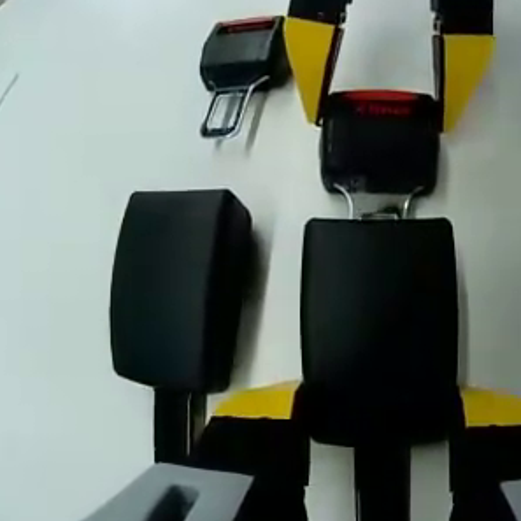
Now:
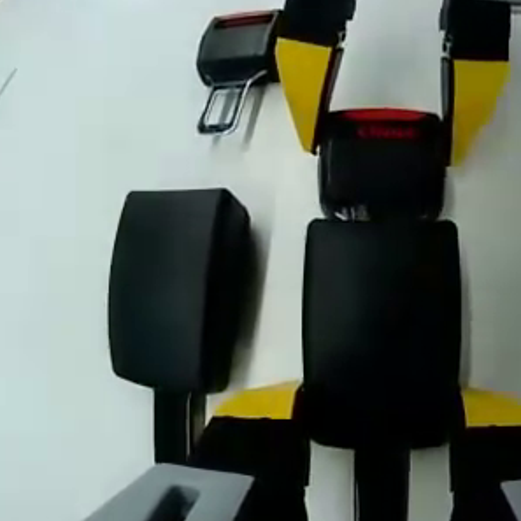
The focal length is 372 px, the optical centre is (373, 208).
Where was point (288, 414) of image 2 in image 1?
on the gripper
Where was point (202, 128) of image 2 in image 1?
[205, 132]
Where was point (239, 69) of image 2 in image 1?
[242, 73]
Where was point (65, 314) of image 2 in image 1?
[67, 315]
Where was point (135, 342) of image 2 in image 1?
[137, 342]
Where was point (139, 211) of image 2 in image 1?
[142, 211]
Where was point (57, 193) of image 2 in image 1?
[59, 196]
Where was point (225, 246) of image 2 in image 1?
[227, 245]
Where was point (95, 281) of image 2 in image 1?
[97, 282]
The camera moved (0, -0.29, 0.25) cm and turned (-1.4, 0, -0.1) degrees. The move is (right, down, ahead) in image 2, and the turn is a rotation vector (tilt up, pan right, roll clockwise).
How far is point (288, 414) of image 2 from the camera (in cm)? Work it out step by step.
Match in image 1: it moves with the camera, so can't triangulate
Depth by eye: about 8.2 cm
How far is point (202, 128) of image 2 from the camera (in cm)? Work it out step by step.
Match in image 1: (205, 132)
Lens distortion: too large to triangulate
Depth by eye: about 17.2 cm
